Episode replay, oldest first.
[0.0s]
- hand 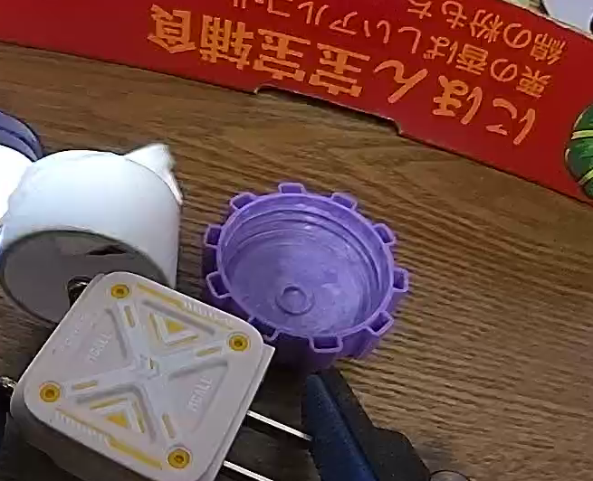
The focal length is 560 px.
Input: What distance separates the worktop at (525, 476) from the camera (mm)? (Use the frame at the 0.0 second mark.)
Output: About 137 mm.
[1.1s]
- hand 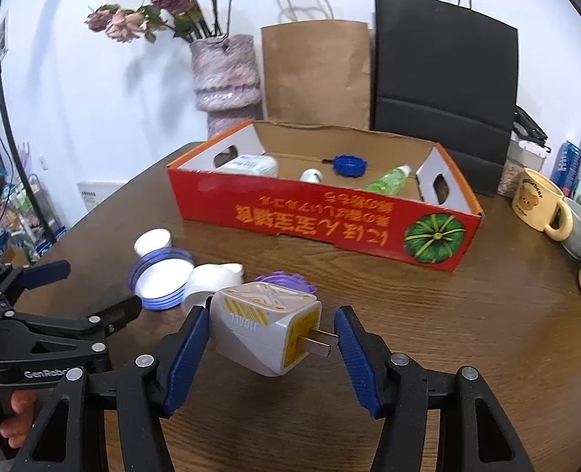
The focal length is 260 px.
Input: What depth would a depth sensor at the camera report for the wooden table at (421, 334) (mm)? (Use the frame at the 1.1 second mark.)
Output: About 172 mm.
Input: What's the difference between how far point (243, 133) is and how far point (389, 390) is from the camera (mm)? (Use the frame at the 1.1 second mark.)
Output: About 334 mm.
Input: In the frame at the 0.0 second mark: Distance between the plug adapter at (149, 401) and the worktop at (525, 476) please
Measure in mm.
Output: About 108 mm.
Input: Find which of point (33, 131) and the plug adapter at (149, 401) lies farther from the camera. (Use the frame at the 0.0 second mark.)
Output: Point (33, 131).
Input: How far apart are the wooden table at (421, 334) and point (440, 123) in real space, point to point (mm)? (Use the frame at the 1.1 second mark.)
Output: About 332 mm.
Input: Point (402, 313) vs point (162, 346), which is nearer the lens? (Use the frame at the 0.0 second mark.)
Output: Point (162, 346).
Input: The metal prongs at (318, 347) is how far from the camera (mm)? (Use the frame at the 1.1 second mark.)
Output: About 99 mm.
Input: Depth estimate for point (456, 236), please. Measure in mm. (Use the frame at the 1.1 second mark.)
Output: About 196 mm.
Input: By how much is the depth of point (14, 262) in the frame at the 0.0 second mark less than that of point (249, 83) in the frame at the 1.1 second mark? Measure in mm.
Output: 287 mm.
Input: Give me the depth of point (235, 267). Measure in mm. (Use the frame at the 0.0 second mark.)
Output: About 139 mm.
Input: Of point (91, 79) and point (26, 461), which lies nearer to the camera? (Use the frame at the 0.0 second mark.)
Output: Point (26, 461).
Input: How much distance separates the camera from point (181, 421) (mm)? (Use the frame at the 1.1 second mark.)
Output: About 120 mm.
